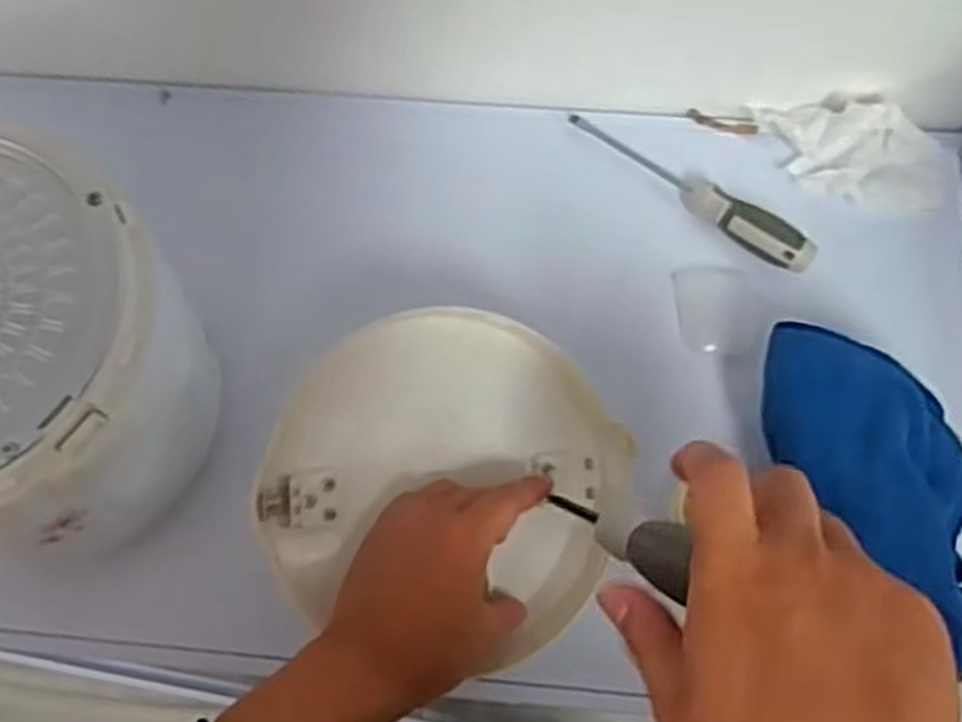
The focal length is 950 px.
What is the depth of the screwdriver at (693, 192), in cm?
64.2
